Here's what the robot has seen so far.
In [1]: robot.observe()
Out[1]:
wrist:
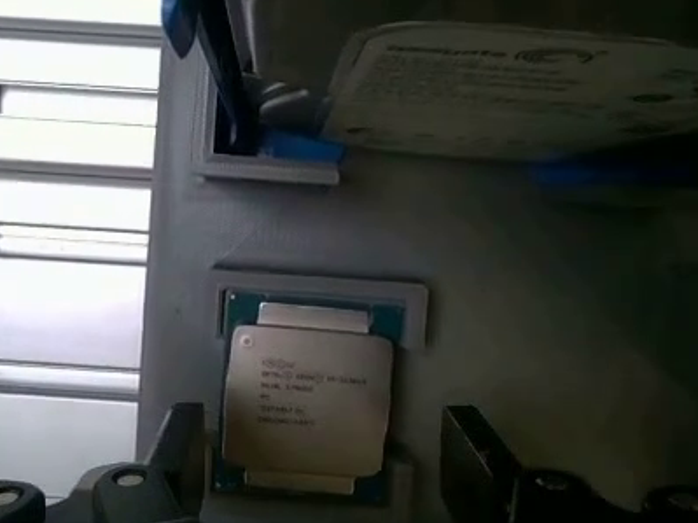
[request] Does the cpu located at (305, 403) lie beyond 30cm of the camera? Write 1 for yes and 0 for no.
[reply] 0
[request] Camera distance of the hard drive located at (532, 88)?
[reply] 9.4cm
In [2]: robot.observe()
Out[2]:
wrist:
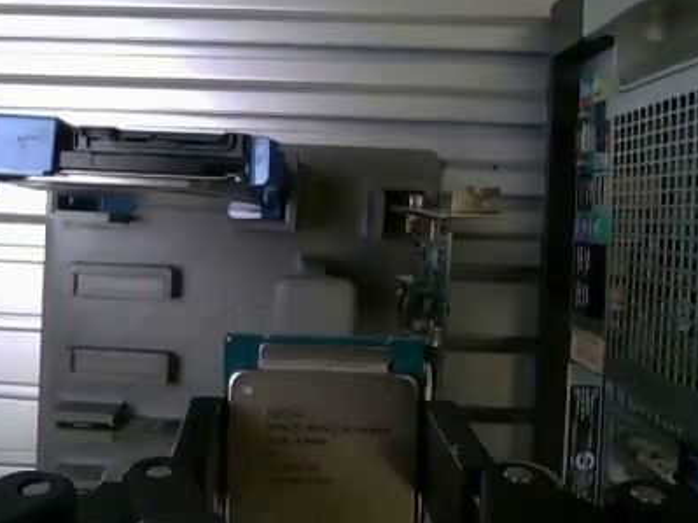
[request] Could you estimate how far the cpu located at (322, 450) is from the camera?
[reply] 14.0cm
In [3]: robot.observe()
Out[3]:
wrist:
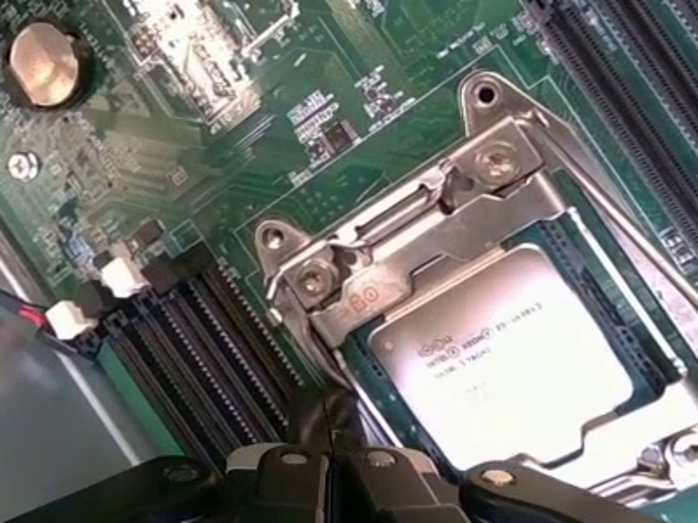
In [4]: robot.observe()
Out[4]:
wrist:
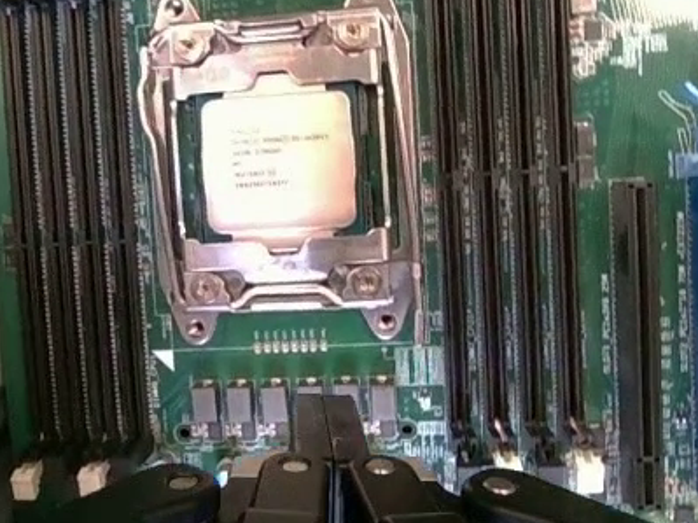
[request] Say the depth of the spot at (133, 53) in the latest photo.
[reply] 19.4cm
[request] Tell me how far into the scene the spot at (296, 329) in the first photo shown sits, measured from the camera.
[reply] 17.7cm
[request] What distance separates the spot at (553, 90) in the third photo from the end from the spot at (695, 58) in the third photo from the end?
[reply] 10.9cm
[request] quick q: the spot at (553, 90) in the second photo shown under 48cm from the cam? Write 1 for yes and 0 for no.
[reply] 1
